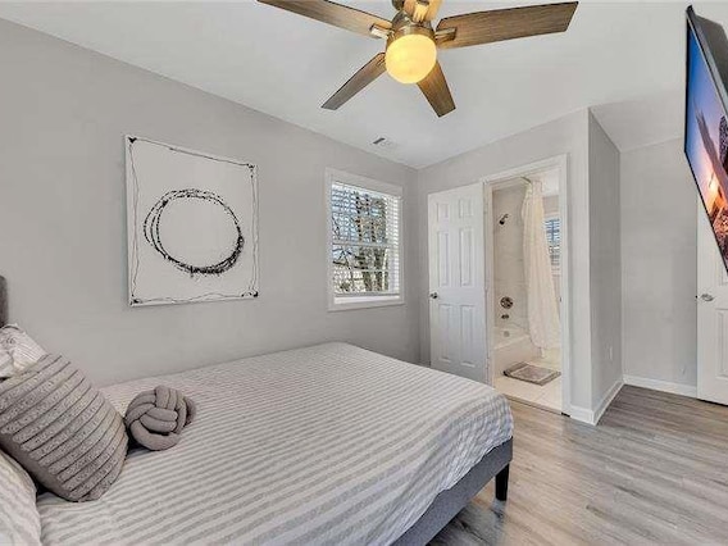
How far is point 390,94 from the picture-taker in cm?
230

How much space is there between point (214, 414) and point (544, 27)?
7.03 feet

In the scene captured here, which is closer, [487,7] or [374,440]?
[374,440]

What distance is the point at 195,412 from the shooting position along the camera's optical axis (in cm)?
139

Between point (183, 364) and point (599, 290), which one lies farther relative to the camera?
point (599, 290)

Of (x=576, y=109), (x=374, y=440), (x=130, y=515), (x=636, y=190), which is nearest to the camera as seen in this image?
(x=130, y=515)

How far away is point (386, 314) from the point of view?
3371 millimetres

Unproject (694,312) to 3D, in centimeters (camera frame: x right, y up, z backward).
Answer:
(304, -36, -288)

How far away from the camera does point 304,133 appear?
2749 mm

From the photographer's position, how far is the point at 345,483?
0.93 m

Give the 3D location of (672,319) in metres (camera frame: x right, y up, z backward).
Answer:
(2.95, -0.45, -3.00)

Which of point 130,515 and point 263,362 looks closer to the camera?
point 130,515

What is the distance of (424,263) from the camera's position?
3.67 meters

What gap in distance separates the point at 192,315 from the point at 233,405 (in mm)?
928

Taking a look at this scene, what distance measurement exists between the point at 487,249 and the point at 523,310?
1.59 metres

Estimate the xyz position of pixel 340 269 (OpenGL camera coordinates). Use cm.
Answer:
(-24, 3, -316)

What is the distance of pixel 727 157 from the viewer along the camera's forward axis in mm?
639

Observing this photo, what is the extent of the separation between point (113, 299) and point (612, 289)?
398 centimetres

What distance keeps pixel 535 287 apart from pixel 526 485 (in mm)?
2777

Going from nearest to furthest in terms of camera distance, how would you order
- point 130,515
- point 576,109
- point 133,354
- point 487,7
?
1. point 130,515
2. point 487,7
3. point 133,354
4. point 576,109

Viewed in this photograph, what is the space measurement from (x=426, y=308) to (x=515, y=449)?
70.2 inches

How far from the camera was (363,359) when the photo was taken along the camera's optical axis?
2.14m

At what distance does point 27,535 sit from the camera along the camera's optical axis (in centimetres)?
64
